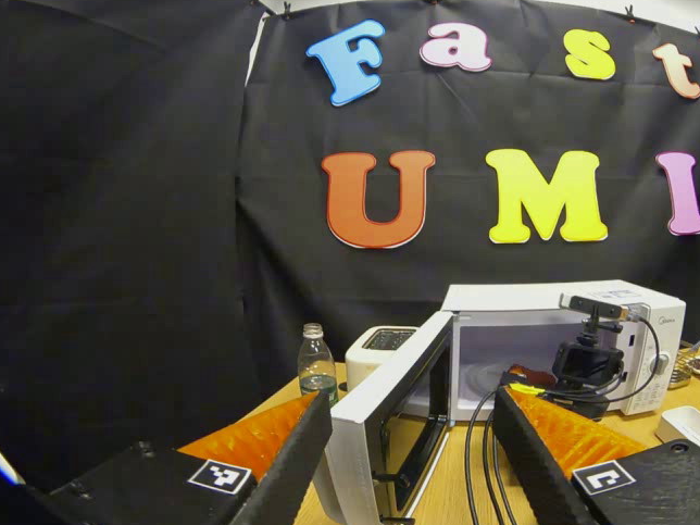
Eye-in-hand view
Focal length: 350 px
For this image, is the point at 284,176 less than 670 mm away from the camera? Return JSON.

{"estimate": false}

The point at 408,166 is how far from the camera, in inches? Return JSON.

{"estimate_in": 34.9}

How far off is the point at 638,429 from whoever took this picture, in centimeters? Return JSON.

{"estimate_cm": 34.8}

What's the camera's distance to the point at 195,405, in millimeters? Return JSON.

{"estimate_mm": 800}

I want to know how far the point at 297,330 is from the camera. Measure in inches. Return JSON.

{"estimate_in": 38.7}

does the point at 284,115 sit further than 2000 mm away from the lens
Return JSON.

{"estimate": false}

